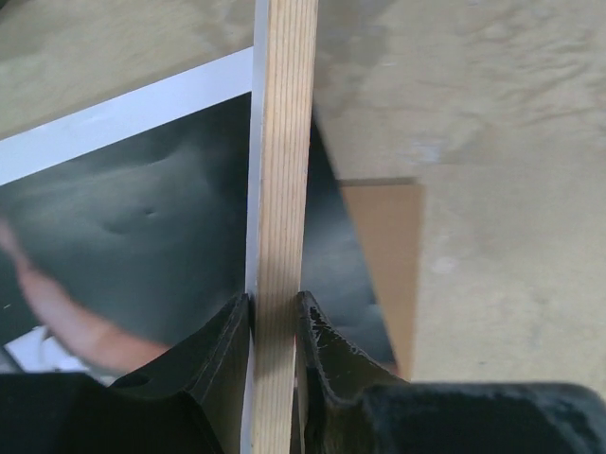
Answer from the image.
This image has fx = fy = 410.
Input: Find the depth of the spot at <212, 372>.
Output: Roughly 3.0 in from the viewpoint.
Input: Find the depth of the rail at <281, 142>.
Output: Roughly 4.9 in from the viewpoint.
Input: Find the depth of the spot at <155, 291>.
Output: Roughly 7.6 in from the viewpoint.
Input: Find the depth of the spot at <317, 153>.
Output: Roughly 7.4 in from the viewpoint.
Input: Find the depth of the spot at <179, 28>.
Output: Roughly 6.7 in from the viewpoint.
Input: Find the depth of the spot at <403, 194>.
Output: Roughly 7.9 in from the viewpoint.
